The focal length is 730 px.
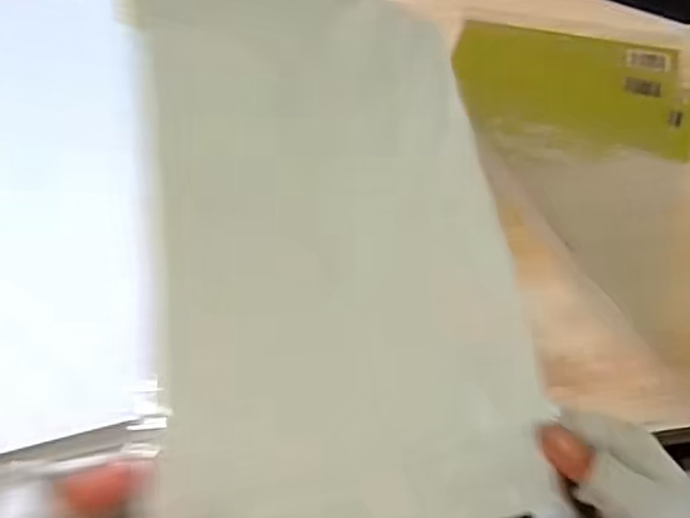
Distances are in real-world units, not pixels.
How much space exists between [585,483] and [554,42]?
0.455m

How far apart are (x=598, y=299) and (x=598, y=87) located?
22.0 centimetres

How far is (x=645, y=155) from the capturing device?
603mm

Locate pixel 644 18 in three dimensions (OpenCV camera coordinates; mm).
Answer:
(299, -241, 674)

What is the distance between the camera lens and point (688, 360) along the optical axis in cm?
52.7

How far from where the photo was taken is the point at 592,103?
0.633m

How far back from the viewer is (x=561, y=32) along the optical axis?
0.679 meters

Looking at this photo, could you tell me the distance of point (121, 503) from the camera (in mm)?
254

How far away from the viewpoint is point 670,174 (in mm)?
592

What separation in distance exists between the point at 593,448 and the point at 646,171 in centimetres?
31.8

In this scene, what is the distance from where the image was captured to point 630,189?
594 millimetres

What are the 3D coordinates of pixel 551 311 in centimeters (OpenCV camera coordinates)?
(15.5, 3.8, 53.1)

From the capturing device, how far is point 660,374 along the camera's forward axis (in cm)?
52.2

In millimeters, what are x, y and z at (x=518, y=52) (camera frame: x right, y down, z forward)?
(168, -200, 671)

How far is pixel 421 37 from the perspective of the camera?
0.431m
